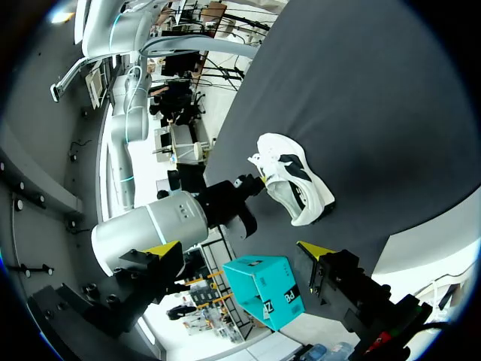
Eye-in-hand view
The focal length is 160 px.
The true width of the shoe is 12 centimeters.
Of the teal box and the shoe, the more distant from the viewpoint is the teal box.
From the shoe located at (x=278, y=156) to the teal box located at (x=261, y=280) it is 41 centimeters.
